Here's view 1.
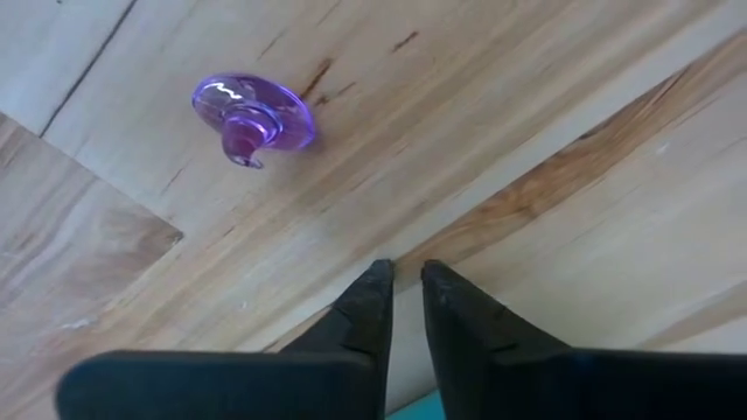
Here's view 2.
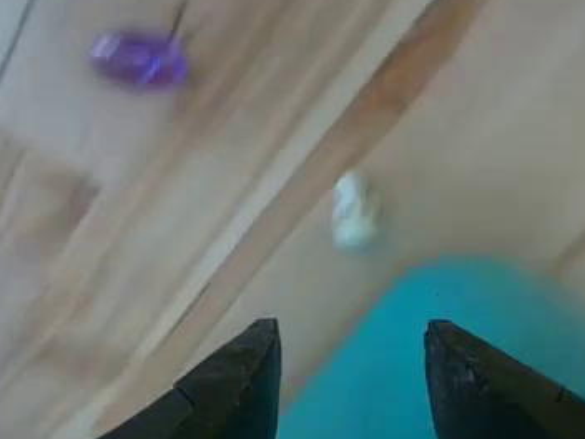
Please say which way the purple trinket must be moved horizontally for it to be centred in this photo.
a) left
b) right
b

